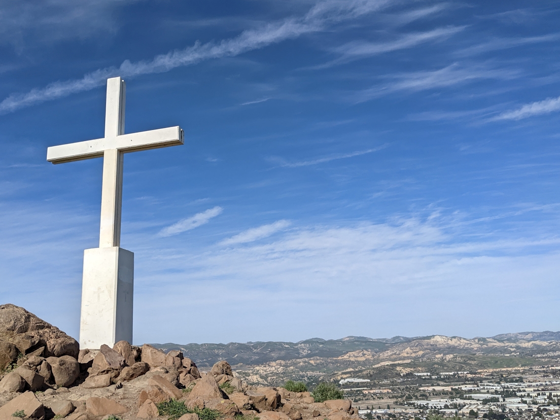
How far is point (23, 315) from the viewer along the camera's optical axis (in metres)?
11.9

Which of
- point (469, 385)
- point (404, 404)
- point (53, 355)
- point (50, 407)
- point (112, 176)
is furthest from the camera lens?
point (469, 385)

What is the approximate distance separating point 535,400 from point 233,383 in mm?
66695

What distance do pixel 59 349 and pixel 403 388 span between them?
223 ft

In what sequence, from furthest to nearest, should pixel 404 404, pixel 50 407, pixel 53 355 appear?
pixel 404 404 > pixel 53 355 > pixel 50 407

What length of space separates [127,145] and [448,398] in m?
61.0

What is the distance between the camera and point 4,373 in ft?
35.9

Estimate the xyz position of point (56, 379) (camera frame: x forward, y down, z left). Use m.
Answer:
(10.94, 3.70, 4.89)

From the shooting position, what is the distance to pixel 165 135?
14764 millimetres

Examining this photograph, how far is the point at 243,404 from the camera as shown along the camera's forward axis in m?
10.6

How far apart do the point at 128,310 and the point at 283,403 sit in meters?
4.93

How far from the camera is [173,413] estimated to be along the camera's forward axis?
31.5ft

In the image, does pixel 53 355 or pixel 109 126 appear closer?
pixel 53 355

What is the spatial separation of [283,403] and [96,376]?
4.47 meters

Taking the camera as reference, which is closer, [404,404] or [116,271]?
[116,271]

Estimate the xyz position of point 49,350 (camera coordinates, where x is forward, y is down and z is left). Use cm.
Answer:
(1174, 328, 539)

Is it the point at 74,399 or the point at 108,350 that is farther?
the point at 108,350

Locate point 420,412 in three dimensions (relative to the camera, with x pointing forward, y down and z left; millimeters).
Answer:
(48298, 19200, -13368)

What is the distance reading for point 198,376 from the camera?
1265 centimetres

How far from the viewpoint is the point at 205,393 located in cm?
1056

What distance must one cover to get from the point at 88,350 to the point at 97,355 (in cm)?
93

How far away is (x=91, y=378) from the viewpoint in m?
11.3

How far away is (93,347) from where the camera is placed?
13.3 metres
